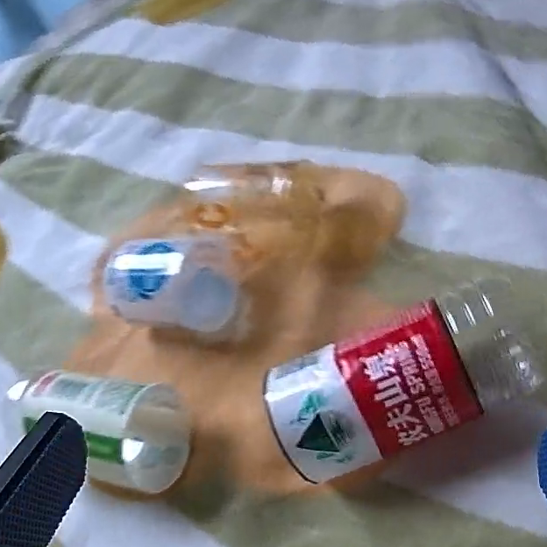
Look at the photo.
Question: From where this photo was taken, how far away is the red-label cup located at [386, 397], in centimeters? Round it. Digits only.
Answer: 23

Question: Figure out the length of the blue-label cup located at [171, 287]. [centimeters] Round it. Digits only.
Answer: 9

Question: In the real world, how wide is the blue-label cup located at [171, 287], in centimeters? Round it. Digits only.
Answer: 6

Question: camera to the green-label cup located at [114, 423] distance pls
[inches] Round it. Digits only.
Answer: 10

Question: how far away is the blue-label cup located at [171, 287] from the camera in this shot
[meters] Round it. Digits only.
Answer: 0.32

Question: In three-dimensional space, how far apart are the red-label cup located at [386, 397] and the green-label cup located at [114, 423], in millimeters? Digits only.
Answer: 140

